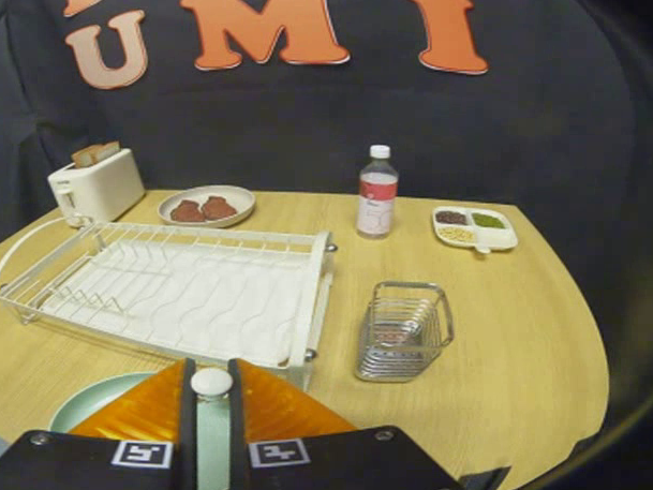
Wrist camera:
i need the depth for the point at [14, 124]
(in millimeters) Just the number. 729
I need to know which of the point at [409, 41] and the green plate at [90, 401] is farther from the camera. point at [409, 41]
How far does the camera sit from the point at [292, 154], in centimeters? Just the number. 79.1
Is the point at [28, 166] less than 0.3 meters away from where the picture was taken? no
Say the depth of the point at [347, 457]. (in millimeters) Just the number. 76
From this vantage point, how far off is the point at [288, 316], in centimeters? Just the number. 44.3
